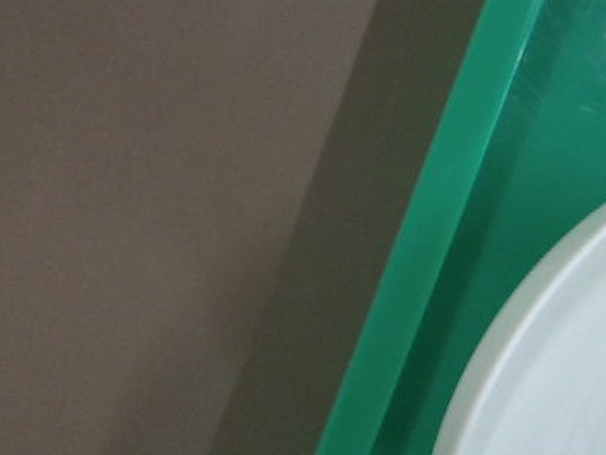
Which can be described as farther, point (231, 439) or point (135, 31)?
point (231, 439)

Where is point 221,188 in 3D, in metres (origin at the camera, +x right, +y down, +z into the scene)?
(-0.023, -0.011, 0.201)

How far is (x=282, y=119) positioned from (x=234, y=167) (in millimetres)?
19

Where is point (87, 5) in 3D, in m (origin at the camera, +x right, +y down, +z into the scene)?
(-0.055, -0.057, 0.185)

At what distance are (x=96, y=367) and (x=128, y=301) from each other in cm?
2.1

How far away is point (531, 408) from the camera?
16.5 cm

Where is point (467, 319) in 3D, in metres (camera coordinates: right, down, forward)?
(0.051, 0.029, 0.218)

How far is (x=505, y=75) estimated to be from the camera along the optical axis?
171mm

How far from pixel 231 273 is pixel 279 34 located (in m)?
0.069

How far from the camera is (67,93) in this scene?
189mm

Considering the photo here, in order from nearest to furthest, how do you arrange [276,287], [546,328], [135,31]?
[546,328]
[135,31]
[276,287]

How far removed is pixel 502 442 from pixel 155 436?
0.103 meters

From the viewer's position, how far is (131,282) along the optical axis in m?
0.203

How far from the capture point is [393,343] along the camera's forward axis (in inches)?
7.10

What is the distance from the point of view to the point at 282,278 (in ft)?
0.686

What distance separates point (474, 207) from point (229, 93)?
80mm

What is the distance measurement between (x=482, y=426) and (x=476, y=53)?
8.9 cm

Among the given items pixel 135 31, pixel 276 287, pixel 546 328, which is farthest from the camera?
pixel 276 287

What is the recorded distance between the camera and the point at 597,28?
0.203 metres

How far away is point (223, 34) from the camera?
19.1 centimetres

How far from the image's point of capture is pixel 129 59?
189mm

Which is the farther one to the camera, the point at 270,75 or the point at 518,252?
the point at 518,252

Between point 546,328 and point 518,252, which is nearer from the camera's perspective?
point 546,328
